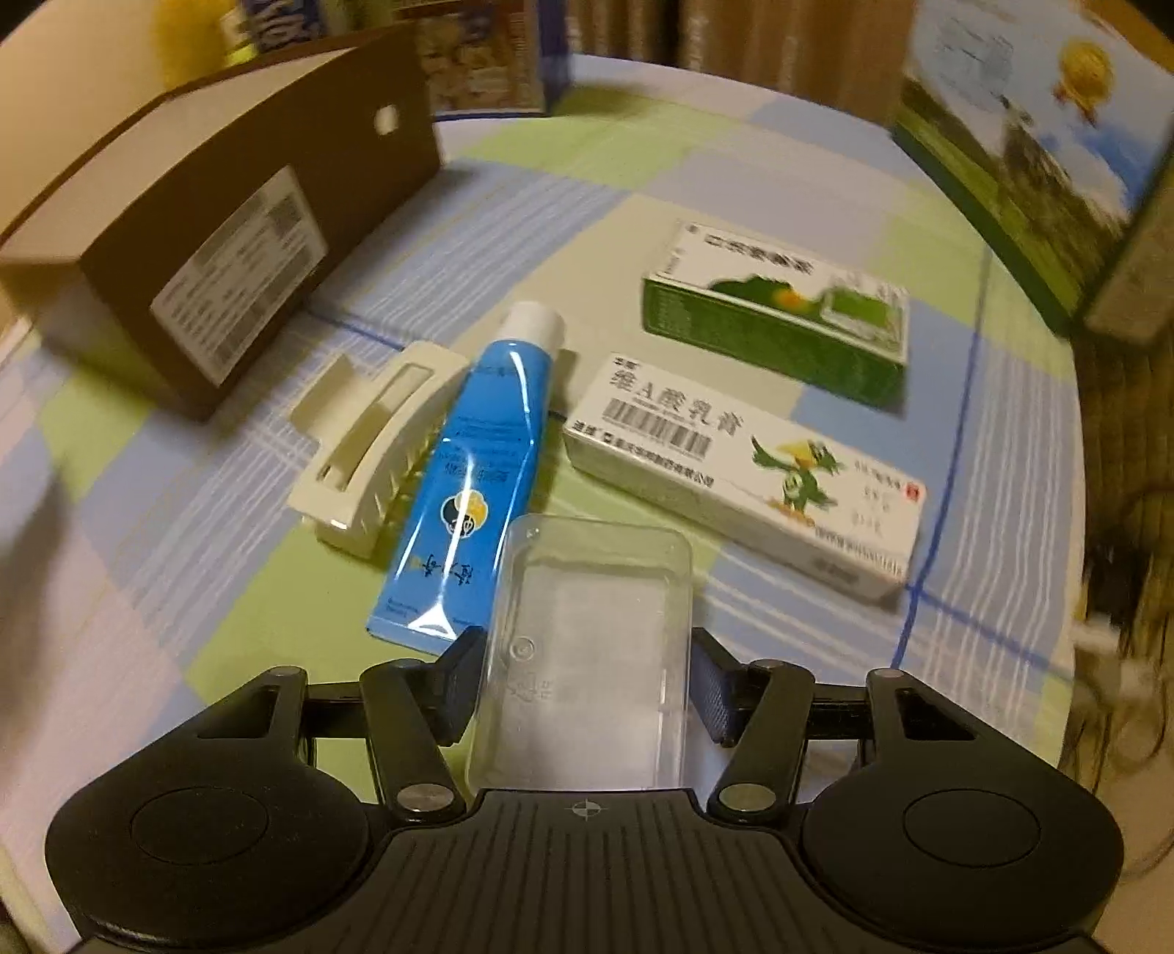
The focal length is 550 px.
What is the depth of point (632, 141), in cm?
34.4
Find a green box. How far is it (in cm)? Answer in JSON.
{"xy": [780, 310], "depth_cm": 20.4}
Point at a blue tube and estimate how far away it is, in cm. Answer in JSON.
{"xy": [483, 465], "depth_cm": 19.6}
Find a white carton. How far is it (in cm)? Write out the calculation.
Pixel: (719, 461)
Edges: (721, 533), (774, 417)
Apparent size = √((774 - 721)² + (533 - 417)²) = 128 px
Real size ≈ 4.5 cm
Distance from the camera = focal length · real size / apparent size = 550 · 4.5 / 128 = 19.3 cm
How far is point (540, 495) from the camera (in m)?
0.204
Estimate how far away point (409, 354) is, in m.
0.209
